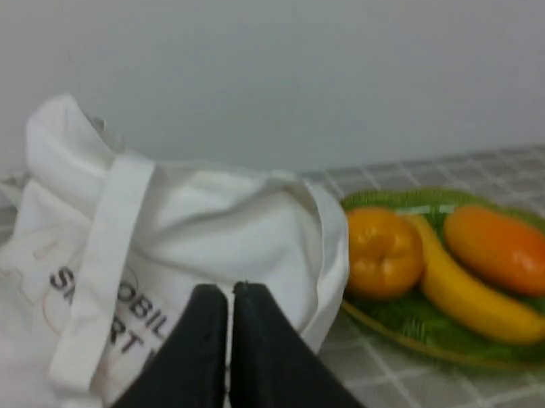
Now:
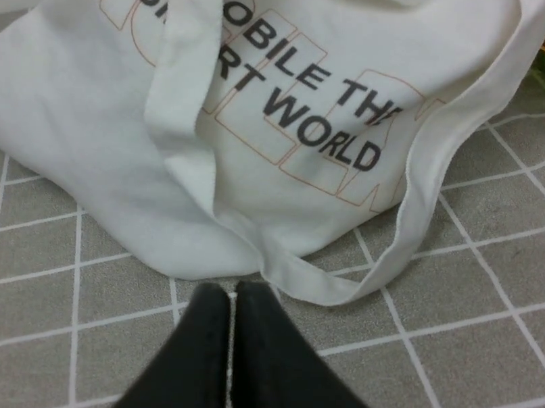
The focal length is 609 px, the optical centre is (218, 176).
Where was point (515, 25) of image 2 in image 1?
[315, 310]
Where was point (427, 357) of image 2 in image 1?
out of view
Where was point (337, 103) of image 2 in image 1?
hidden
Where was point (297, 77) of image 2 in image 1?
hidden
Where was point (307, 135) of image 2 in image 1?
hidden
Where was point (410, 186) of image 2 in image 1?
out of view
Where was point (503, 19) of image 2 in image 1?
[307, 306]
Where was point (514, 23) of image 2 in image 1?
[314, 309]
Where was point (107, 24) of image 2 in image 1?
[23, 298]
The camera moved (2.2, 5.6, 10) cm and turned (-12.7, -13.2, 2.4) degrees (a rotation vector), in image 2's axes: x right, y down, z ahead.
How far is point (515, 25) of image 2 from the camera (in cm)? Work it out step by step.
Match in image 1: (315, 310)
Lens distortion: small
Corrected for the turn = (315, 310) rotated by (12.7, 13.2, -2.4) degrees = (466, 169)
Disparity in y = 169 - 25 = 144 px
Pixels from centre = 169 - 176 = -7 px
Depth = (focal length × move down - pixels from centre × move ahead) / disparity = (609 × 5.6 - (-7) × 10) / 144 = (3410.4 - (-70)) / 144 = 3480.4 / 144 = 24.2 cm
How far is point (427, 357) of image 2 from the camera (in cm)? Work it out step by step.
Match in image 1: out of view, so can't triangulate
Depth ≈ 24.8 cm
